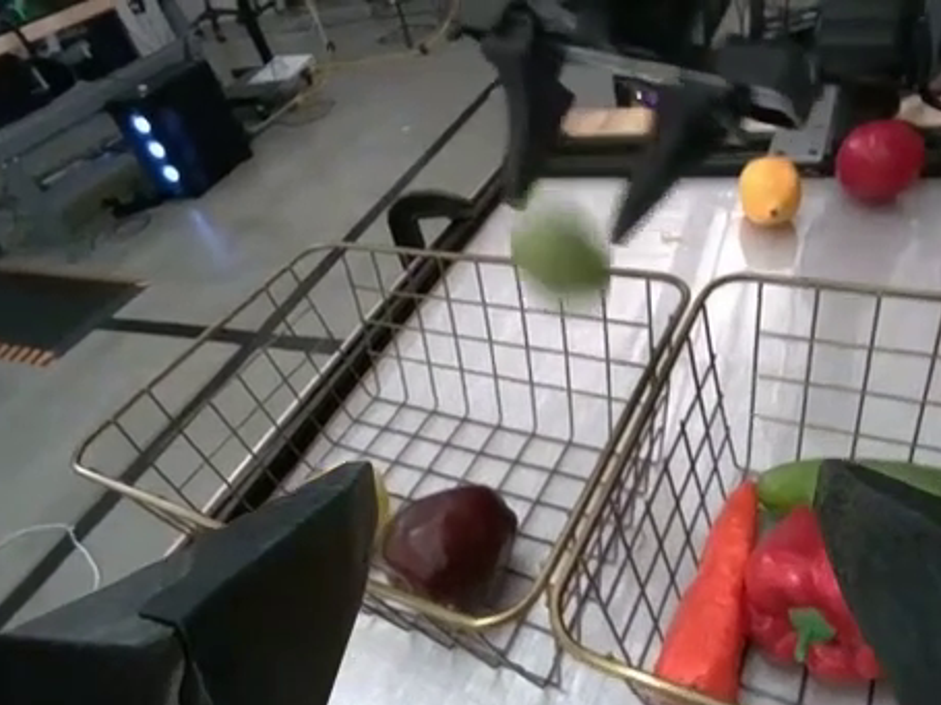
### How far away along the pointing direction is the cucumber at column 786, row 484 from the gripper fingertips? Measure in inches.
Approximately 9.0 in.

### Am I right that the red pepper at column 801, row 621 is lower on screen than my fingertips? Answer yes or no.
Yes.

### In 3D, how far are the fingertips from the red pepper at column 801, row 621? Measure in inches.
I estimate 9.3 in.

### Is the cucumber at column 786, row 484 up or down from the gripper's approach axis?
Go down.

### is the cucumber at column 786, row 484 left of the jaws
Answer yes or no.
No

